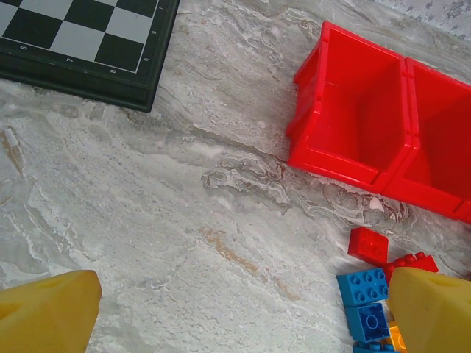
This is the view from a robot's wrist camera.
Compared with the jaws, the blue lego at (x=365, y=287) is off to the right.
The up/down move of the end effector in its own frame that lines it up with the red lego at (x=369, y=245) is 14 centimetres down.
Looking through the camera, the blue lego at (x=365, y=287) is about 30 centimetres away.
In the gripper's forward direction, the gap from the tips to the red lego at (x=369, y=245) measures 19 centimetres.
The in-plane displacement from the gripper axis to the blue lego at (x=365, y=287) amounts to 13 centimetres right and 16 centimetres down.
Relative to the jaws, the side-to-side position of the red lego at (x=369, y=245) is 14 centimetres right.
